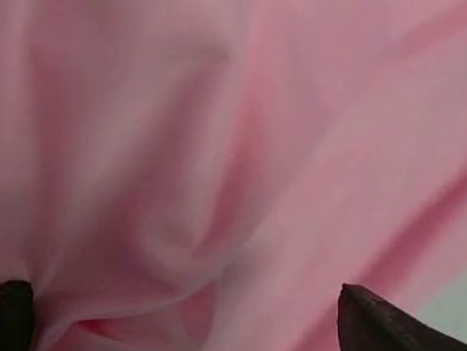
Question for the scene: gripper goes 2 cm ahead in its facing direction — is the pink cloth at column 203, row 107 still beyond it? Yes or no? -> Yes
